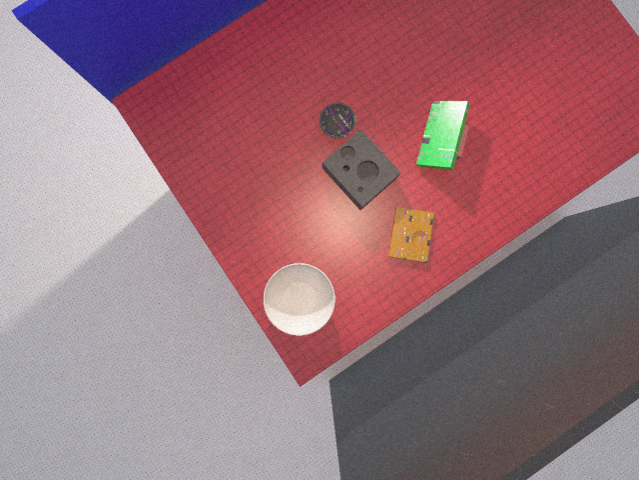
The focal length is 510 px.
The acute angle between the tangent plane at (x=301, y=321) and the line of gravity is 50 degrees.
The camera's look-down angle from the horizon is 85 degrees.
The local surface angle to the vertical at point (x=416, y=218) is 90 degrees.
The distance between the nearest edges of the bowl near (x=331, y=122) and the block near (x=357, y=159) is 1.2 centimeters.
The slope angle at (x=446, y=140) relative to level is 33 degrees.
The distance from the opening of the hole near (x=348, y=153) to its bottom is 1.2 centimeters.
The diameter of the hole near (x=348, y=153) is 3.5 centimeters.
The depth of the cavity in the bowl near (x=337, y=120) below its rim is 3.0 centimeters.
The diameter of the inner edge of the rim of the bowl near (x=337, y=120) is 7.9 centimeters.
